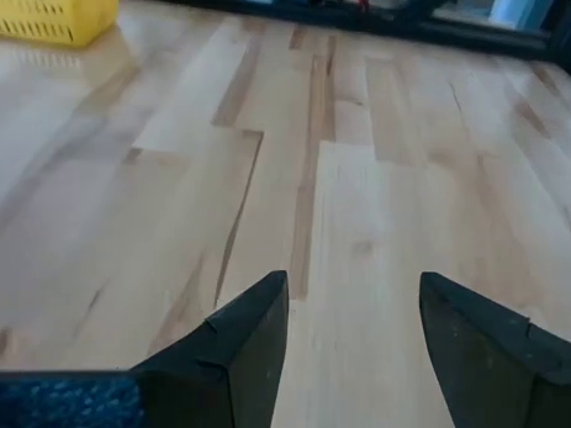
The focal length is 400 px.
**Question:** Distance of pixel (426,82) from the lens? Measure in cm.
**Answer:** 42.2 centimetres

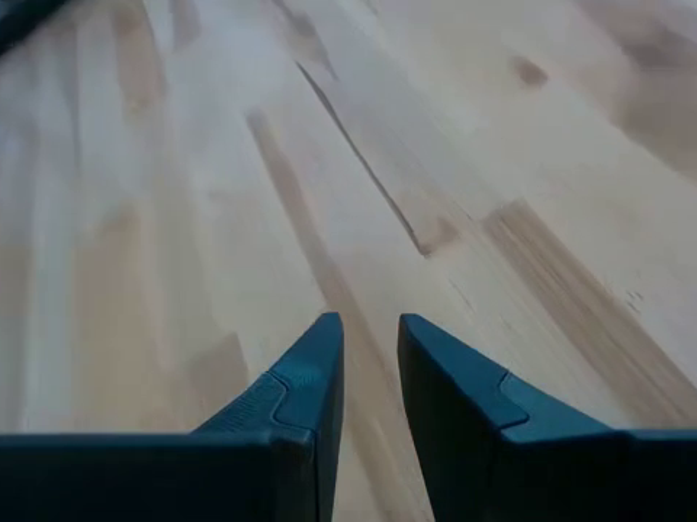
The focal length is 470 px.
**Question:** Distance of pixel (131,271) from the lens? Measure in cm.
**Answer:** 26.4 centimetres

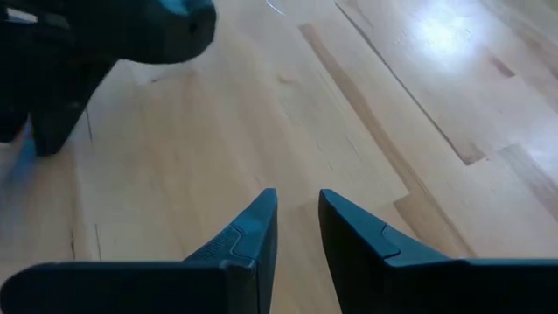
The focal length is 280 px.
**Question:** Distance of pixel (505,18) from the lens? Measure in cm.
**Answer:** 24.2 centimetres

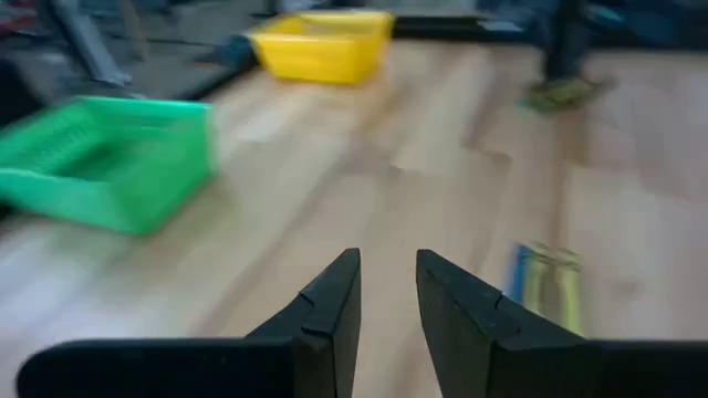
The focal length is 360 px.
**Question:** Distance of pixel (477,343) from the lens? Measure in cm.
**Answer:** 6.5 centimetres

